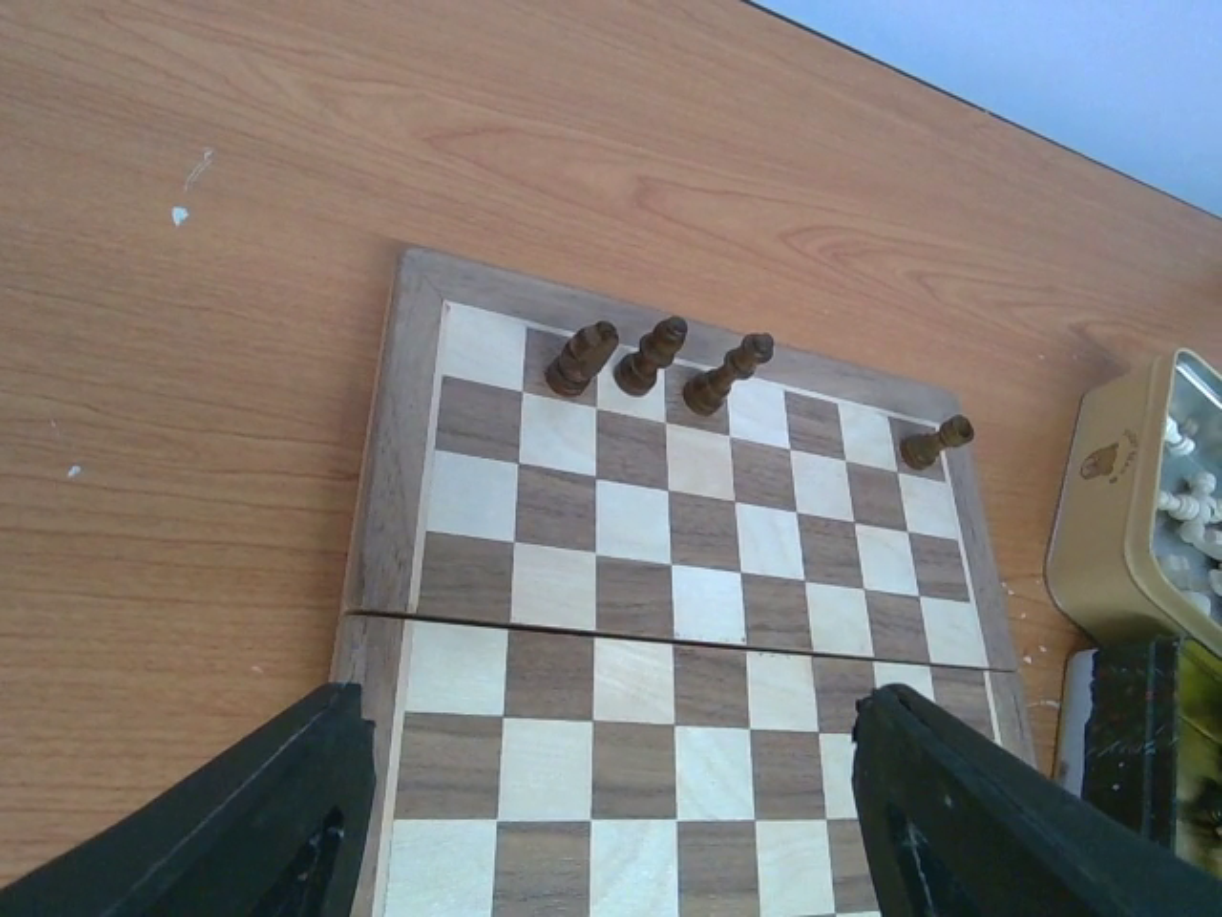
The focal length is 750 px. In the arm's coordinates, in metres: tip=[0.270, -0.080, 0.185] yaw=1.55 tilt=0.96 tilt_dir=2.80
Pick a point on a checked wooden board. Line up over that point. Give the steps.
Checked wooden board: pixel (625, 610)
Going straight down, the gripper lands at: (408, 782)
Offset right in the picture: about 0.070 m
Offset up in the picture: about 0.058 m
Picture right, in the arm's axes = (cos(yaw), sin(yaw)) = (cos(1.55), sin(1.55)) = (0.021, 1.000)
Picture up, in the arm's axes = (-sin(yaw), cos(yaw)) = (-1.000, 0.021)
Move = offset right * picture right + offset up * picture up = 0.070 * (0.021, 1.000) + 0.058 * (-1.000, 0.021) = (-0.057, 0.071) m
New position = tip + move = (0.270, -0.080) + (-0.057, 0.071) = (0.213, -0.009) m
Distance to move = sqrt((-0.057)^2 + 0.071^2) = 0.091 m
Lined up already (within 0.02 m)? 0.091 >= 0.02, so no
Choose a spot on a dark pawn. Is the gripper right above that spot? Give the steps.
Dark pawn: pixel (707, 390)
Going straight down, the gripper lands at: (408, 782)
Offset right in the picture: about 0.101 m
Offset up in the picture: about 0.149 m
Picture right, in the arm's axes = (cos(yaw), sin(yaw)) = (cos(1.55), sin(1.55)) = (0.021, 1.000)
Picture up, in the arm's axes = (-sin(yaw), cos(yaw)) = (-1.000, 0.021)
Move = offset right * picture right + offset up * picture up = 0.101 * (0.021, 1.000) + 0.149 * (-1.000, 0.021) = (-0.147, 0.104) m
New position = tip + move = (0.270, -0.080) + (-0.147, 0.104) = (0.123, 0.024) m
Distance to move = sqrt((-0.147)^2 + 0.104^2) = 0.180 m
Lined up (within 0.02 m)? 0.180 >= 0.02, so no
